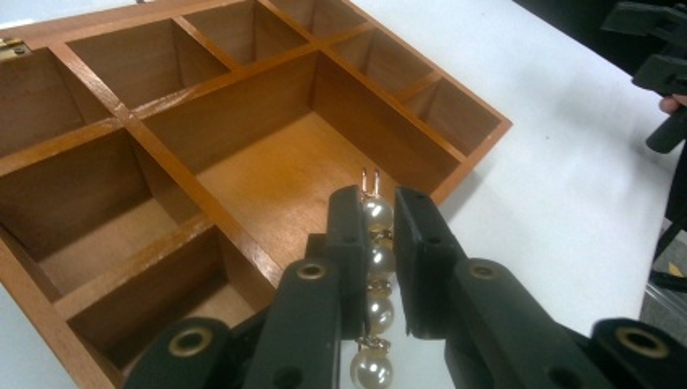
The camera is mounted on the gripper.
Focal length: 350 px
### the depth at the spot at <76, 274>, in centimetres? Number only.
16.2

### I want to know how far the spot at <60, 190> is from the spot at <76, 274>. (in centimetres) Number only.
4.0

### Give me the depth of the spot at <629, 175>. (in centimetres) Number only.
33.5

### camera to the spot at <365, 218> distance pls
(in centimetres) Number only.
9.5

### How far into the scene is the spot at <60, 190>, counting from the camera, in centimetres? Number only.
15.3

